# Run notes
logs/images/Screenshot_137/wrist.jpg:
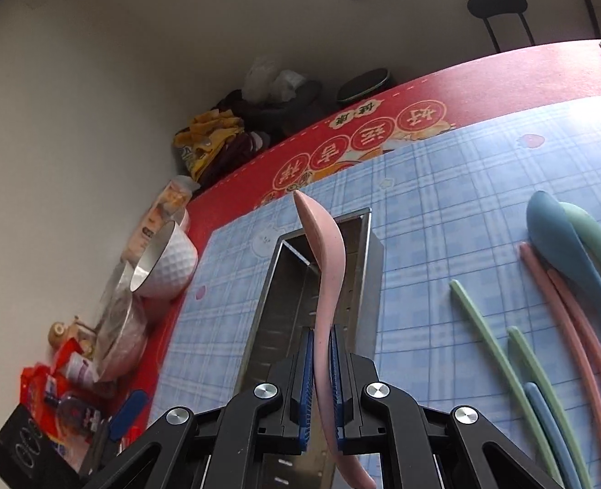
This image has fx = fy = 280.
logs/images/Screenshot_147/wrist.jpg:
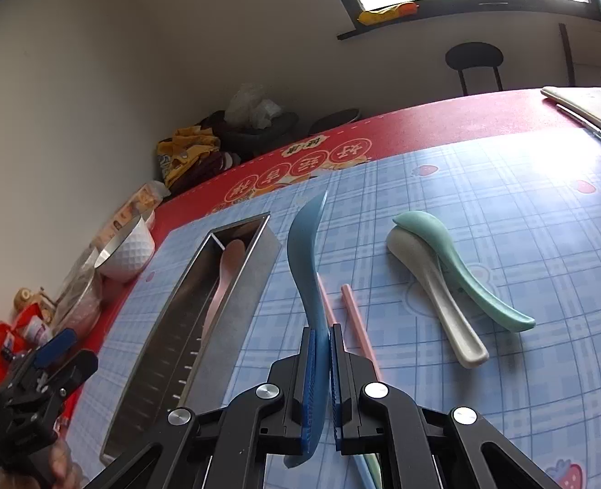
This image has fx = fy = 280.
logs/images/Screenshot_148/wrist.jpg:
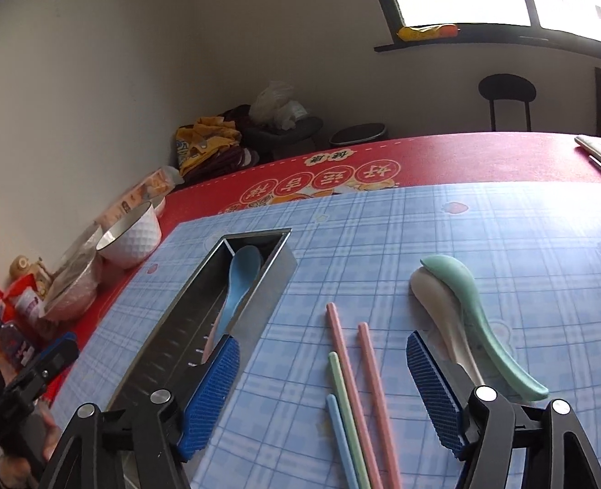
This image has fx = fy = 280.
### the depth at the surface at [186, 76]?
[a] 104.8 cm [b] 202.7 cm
a

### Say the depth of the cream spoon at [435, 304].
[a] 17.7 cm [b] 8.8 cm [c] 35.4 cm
a

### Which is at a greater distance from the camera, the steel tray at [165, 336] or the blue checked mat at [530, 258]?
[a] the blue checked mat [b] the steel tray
b

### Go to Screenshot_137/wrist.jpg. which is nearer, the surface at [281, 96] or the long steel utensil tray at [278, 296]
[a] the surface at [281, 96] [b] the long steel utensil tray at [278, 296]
b

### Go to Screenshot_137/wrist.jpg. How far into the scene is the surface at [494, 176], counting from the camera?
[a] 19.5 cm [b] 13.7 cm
a

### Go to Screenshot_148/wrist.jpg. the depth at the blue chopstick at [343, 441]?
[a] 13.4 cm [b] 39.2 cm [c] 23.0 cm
a

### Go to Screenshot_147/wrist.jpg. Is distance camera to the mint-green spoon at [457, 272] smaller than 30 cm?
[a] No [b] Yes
b

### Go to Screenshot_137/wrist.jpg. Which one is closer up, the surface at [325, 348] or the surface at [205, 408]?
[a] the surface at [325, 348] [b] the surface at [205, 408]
a

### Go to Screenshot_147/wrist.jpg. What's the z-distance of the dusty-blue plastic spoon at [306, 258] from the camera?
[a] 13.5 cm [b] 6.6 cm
a

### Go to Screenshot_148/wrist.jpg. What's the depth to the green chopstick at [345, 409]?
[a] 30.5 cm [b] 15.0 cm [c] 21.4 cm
b

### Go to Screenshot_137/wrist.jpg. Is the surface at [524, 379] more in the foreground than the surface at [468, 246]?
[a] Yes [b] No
a

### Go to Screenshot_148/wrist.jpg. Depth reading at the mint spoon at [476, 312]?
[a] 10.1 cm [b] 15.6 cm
b

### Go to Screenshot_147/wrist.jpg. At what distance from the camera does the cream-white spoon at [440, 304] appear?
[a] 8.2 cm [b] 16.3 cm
b

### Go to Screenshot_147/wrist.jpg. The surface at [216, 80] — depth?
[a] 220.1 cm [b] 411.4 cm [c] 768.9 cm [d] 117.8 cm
d

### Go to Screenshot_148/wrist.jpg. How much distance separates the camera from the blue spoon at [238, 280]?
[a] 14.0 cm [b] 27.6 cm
b

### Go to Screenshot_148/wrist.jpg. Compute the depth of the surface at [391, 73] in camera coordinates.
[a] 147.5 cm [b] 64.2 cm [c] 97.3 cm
c

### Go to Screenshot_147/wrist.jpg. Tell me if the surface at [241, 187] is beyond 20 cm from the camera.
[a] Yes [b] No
a

